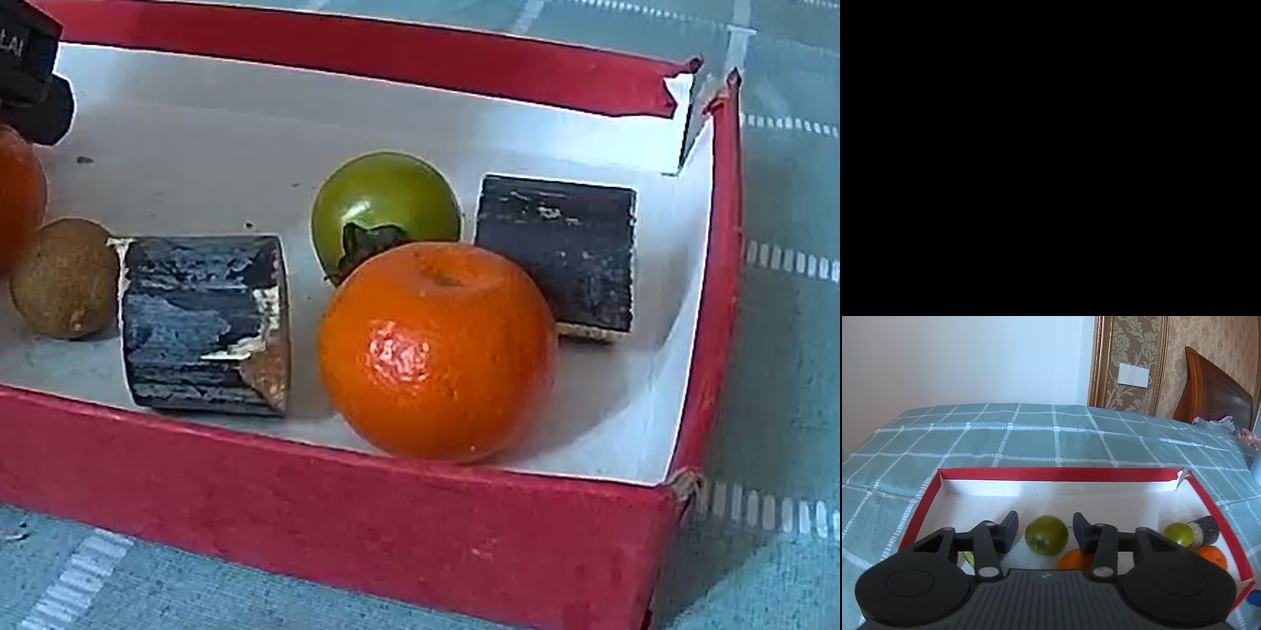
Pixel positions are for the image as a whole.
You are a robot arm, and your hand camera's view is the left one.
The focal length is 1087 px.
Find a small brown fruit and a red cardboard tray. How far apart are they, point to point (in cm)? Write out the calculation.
Small brown fruit: at (62, 278), depth ~ 21.8 cm
Red cardboard tray: at (205, 452), depth ~ 15.9 cm
Offset across the image ~ 5.5 cm
Depth offset = 21.8 - 15.9 = 5.9 cm
Distance = sqrt(offset across the image**2 + depth offset**2) = sqrt(5.5**2 + 5.9**2) = 8.1 cm
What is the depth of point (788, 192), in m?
0.314
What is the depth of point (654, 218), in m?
0.283
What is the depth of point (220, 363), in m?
0.192
